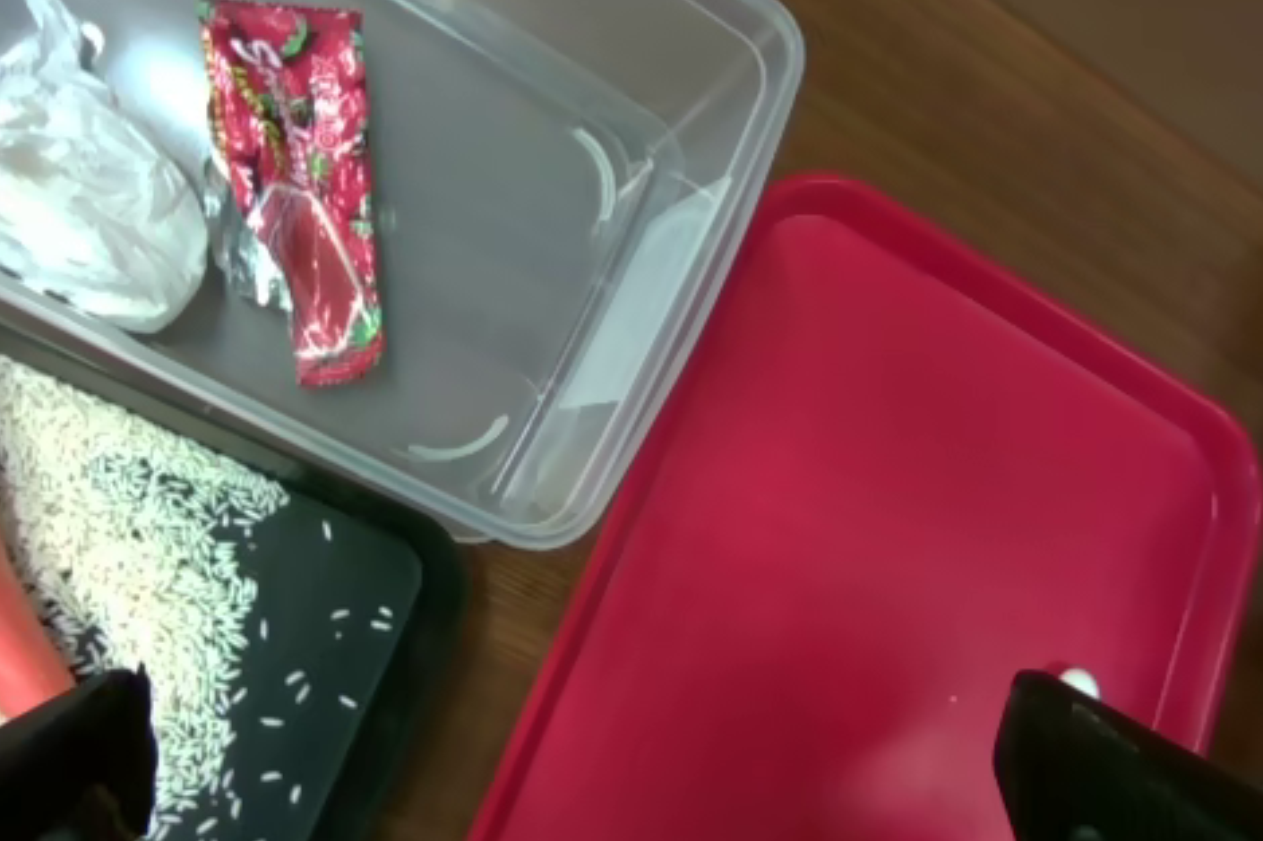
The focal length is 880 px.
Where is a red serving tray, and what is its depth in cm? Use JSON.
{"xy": [877, 514], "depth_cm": 37.3}
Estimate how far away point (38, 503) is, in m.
0.286
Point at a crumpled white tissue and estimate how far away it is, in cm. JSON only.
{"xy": [60, 178], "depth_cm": 26.0}
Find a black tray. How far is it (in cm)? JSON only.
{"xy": [326, 605], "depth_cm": 30.8}
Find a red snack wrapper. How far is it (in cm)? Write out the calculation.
Pixel: (302, 178)
Endpoints: (277, 4), (318, 386)
Apparent size = √((318 − 277)² + (386 − 4)²) = 384 px
Real size ≈ 13.7 cm
Depth = focal length × real size / apparent size = 880 × 13.7 / 384 = 31.4 cm
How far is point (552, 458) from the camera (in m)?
0.286
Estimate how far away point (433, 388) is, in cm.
32.5
